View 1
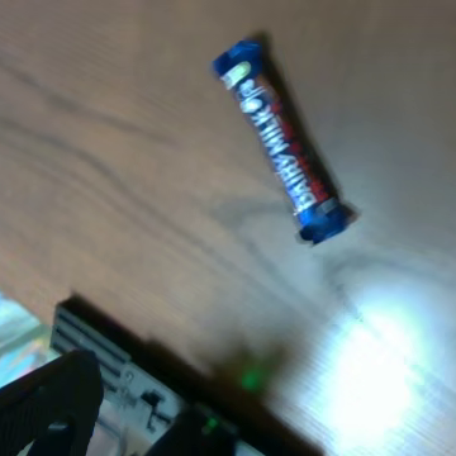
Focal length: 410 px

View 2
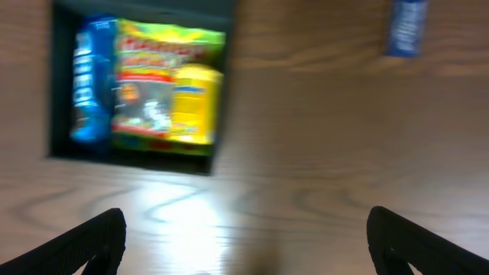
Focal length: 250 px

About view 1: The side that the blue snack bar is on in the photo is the right.
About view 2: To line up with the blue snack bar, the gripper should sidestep left.
